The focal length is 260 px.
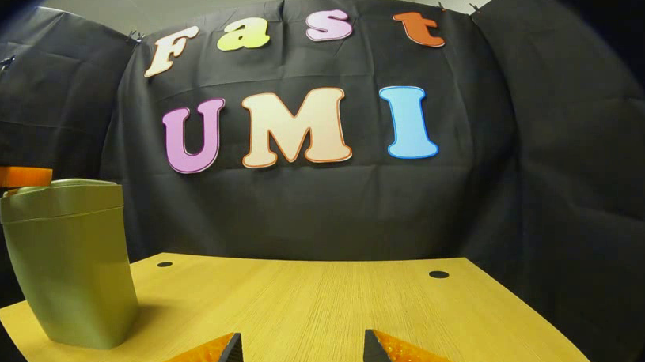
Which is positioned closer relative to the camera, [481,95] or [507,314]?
[507,314]

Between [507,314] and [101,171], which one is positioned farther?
[101,171]

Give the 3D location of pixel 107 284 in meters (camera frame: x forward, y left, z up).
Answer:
(0.258, 0.323, -0.152)

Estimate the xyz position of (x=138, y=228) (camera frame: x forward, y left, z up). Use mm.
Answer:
(915, 798, -190)

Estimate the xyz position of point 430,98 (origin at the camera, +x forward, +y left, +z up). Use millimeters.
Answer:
(833, -381, 354)

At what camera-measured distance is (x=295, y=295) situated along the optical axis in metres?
0.510

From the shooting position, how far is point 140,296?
43.8 cm

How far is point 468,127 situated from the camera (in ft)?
2.651

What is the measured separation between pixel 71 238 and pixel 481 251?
1.084 meters

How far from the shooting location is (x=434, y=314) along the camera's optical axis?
39.0 cm

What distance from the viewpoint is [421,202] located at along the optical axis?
2.637 feet

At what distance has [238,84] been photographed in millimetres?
917

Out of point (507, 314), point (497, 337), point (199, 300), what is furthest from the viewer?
point (199, 300)

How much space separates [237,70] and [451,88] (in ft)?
2.638

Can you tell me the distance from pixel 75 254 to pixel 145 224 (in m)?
0.825

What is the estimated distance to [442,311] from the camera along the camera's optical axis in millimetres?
397

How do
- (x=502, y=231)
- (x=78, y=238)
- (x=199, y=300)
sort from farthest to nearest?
(x=502, y=231) > (x=199, y=300) > (x=78, y=238)

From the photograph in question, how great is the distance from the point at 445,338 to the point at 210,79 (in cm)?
117.9

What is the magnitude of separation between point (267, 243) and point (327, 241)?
0.205 m

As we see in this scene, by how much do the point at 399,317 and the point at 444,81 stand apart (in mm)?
895

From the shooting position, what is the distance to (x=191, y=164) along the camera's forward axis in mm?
903

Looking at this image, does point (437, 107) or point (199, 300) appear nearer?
point (199, 300)

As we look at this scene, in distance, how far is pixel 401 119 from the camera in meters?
0.836
